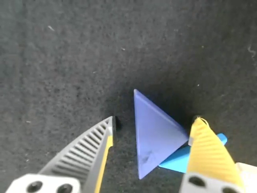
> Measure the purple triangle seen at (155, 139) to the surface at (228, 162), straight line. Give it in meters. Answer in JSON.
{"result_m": 0.042}
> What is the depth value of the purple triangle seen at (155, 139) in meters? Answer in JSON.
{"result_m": 0.116}
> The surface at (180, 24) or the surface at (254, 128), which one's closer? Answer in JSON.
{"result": "surface at (180, 24)"}
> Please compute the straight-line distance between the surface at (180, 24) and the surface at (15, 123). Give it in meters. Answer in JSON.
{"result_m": 0.110}
